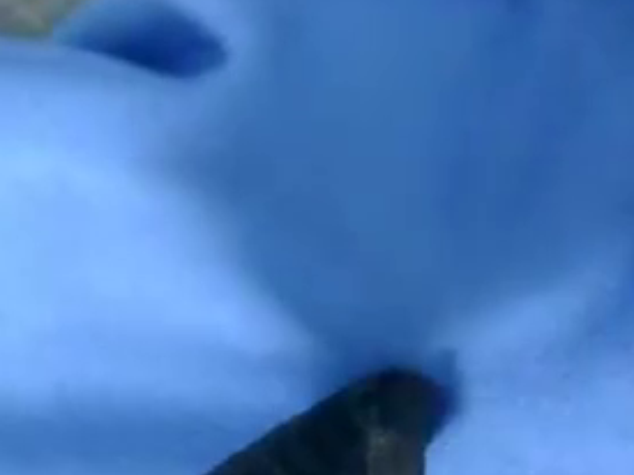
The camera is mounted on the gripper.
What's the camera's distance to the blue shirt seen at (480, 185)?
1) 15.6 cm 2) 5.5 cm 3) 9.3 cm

3

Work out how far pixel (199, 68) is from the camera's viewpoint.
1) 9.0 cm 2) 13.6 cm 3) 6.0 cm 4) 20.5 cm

1

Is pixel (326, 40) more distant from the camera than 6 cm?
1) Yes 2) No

1

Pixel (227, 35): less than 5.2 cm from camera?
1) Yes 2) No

2

